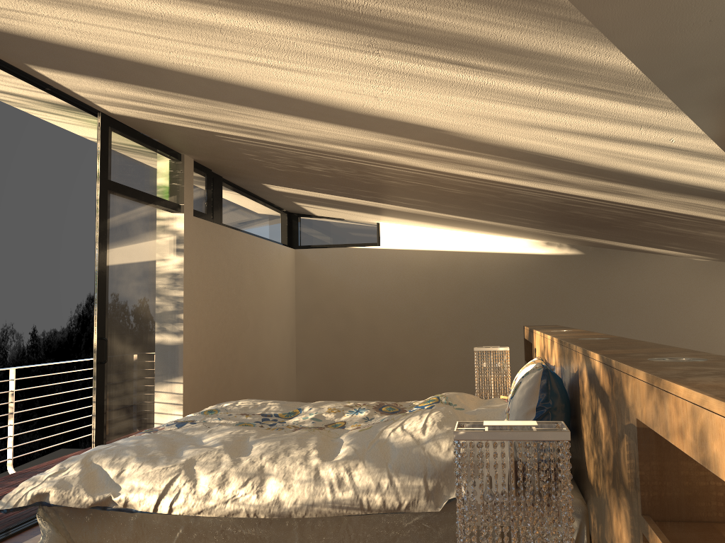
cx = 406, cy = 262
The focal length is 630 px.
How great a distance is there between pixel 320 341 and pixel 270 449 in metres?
5.60

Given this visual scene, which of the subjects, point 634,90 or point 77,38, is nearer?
point 634,90

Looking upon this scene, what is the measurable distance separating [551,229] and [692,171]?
9.84 feet

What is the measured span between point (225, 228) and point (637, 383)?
16.9 ft

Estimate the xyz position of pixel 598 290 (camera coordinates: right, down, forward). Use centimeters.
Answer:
(232, 34, 755)

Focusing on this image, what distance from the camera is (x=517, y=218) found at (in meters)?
6.19

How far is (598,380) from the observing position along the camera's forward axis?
6.05 feet

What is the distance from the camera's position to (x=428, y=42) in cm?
236

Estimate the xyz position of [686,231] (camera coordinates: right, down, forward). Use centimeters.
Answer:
(254, -28, 567)

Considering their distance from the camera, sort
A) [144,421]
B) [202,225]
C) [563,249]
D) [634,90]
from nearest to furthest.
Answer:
[634,90], [144,421], [202,225], [563,249]

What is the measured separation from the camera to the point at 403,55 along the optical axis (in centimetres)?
251

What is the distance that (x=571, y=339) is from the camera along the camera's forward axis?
2872 mm

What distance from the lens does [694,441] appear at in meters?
0.98

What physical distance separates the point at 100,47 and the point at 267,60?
2.64 ft

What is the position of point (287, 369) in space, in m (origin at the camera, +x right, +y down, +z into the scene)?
(-1.45, 1.31, 7.65)

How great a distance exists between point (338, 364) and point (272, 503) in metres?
5.74

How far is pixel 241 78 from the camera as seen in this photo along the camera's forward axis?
3.06 meters

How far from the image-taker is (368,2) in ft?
6.89

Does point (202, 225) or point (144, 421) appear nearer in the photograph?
point (144, 421)

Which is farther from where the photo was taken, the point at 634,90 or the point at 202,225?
the point at 202,225

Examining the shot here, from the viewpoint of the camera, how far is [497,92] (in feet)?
9.14

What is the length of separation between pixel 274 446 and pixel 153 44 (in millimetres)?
1814

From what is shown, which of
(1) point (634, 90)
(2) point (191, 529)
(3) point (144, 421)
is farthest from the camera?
(3) point (144, 421)
